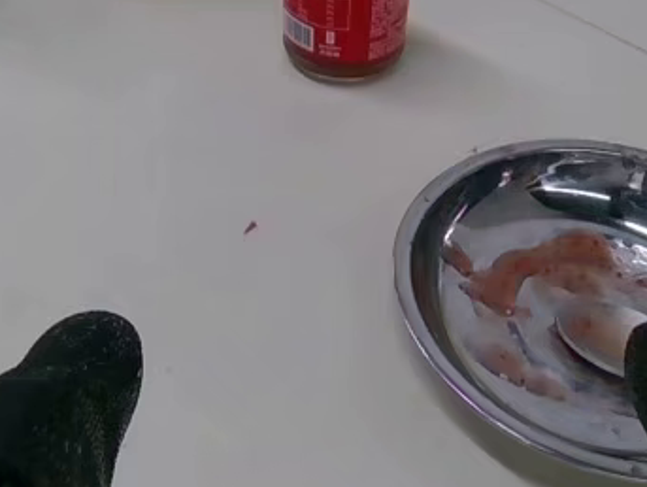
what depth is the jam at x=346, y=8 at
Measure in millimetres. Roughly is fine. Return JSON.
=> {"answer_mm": 330}
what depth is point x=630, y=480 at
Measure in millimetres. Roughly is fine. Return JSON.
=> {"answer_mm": 199}
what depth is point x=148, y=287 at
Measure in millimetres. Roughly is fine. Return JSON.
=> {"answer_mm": 262}
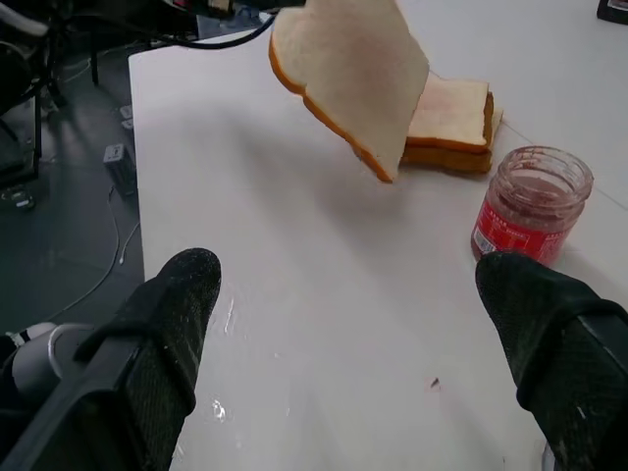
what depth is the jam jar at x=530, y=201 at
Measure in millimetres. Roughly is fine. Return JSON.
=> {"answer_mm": 239}
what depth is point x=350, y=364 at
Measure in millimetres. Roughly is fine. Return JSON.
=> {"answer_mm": 246}
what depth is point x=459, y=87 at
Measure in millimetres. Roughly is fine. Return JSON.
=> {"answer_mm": 392}
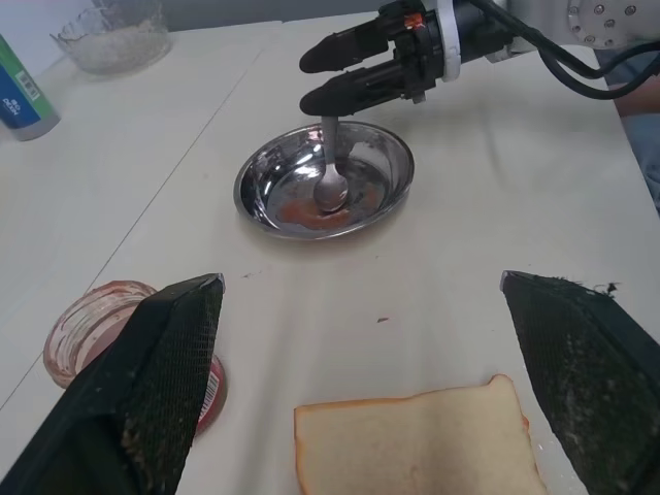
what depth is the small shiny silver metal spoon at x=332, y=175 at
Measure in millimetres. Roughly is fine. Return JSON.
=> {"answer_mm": 333}
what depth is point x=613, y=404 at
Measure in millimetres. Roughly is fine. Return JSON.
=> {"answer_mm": 63}
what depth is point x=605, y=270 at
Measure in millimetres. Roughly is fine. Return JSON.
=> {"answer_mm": 246}
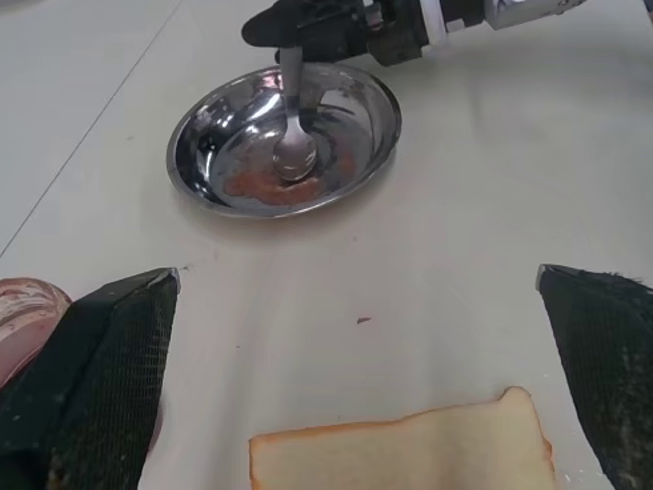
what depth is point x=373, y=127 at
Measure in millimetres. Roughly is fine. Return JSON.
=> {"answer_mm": 312}
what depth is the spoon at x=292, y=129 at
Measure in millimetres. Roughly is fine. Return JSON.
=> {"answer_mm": 329}
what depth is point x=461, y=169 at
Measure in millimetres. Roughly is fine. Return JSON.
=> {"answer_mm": 303}
